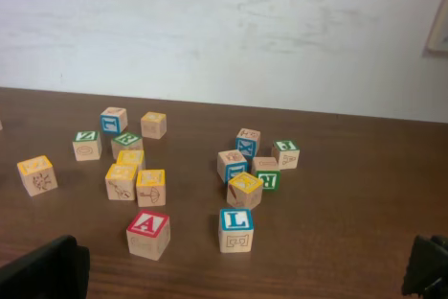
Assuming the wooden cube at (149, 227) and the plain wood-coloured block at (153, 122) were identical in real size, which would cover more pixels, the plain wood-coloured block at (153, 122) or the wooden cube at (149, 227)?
the wooden cube

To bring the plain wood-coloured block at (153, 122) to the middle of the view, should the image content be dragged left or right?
right

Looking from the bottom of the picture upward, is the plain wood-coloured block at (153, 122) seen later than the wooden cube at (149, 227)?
yes

